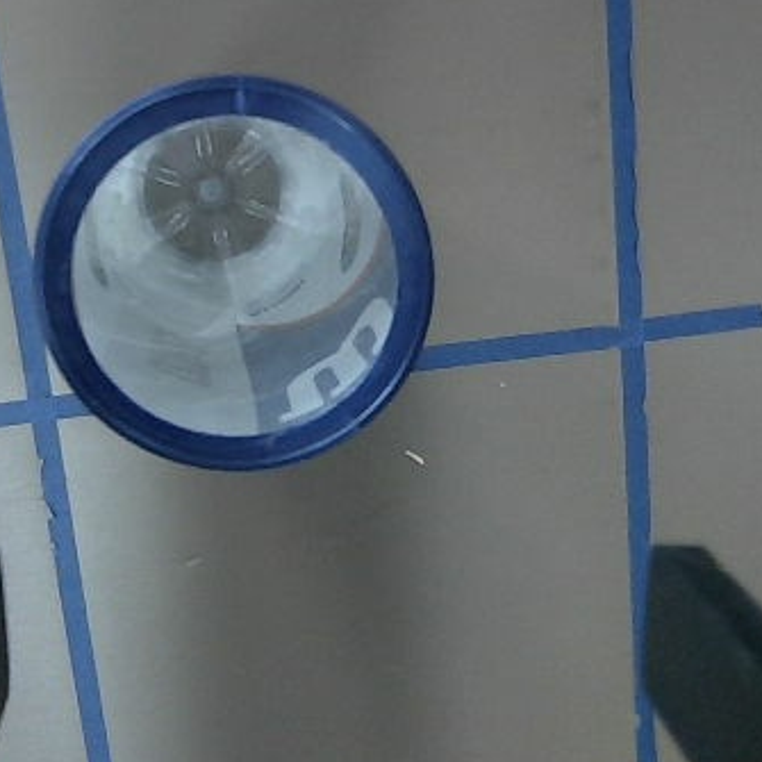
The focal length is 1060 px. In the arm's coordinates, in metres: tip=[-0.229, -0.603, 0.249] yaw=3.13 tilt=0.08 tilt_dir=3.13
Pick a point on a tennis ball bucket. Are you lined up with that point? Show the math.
Tennis ball bucket: pixel (169, 235)
Where the gripper would land: (236, 279)
Gap right in the image ≈ -0.024 m
Gap up in the image ≈ 0.018 m
Image right, in the arm's axes = (cos(yaw), sin(yaw)) = (cos(3.13), sin(3.13)) = (-1.000, 0.012)
Image up, in the arm's axes = (-sin(yaw), cos(yaw)) = (-0.012, -1.000)
Move = gap right × image right + gap up × image up = -0.024 × (-1.000, 0.012) + 0.018 × (-0.012, -1.000) = (0.024, -0.018) m
Goal = tip + move = (-0.229, -0.603) + (0.024, -0.018) = (-0.205, -0.621) m
Length of the move = √(0.024² + (-0.018)²) = 0.030 m
Lined up (within 0.02 m)? 0.030 ≥ 0.02, so no
